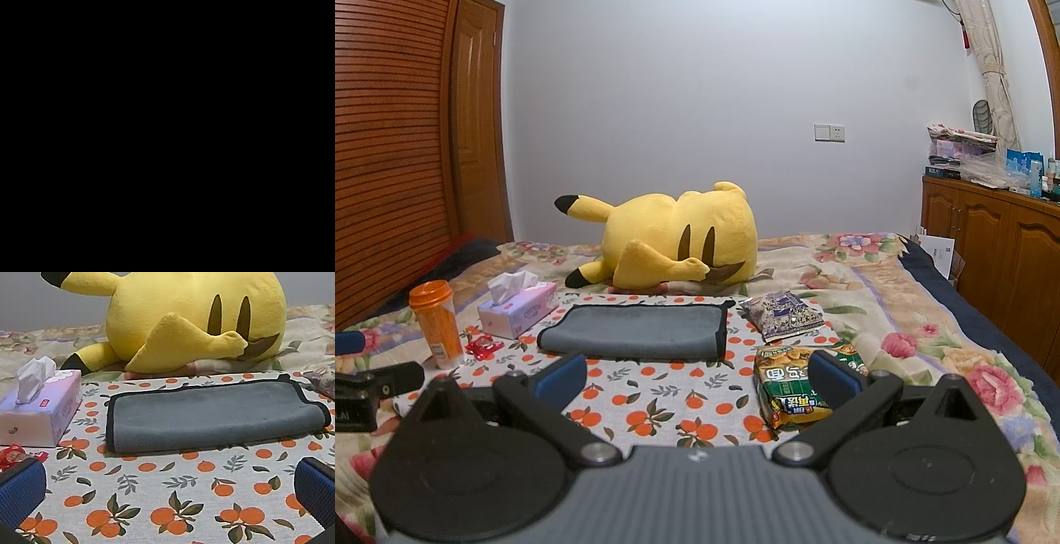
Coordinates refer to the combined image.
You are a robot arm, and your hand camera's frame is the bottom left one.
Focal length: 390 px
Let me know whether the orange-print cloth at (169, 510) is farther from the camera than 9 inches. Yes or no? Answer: Yes.
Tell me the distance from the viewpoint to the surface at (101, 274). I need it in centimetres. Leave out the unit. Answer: 76.4
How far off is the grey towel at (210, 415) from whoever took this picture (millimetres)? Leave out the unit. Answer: 548
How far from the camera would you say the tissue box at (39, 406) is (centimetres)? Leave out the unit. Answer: 49.8
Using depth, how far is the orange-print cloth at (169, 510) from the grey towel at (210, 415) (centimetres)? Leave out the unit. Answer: 19.3
